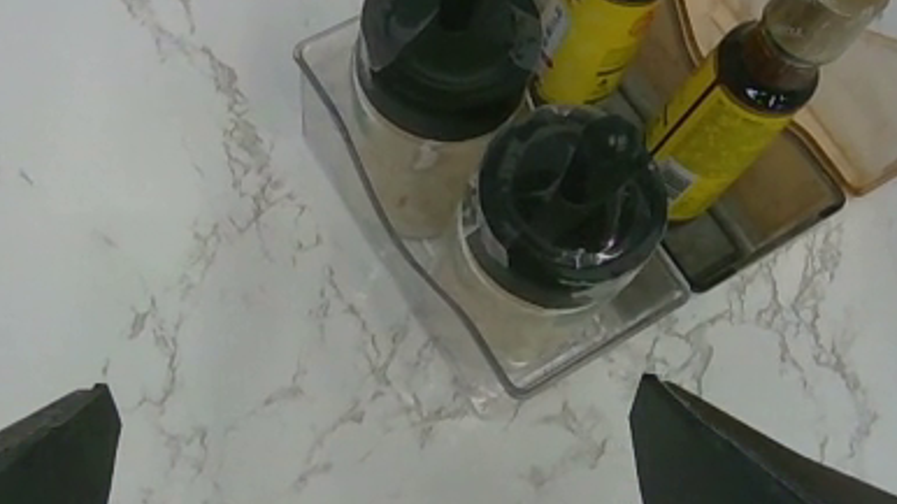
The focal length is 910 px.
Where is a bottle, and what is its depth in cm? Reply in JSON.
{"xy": [756, 80], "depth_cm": 30.7}
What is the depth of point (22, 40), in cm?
40.9
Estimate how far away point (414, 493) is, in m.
0.362
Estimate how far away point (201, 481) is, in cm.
35.5
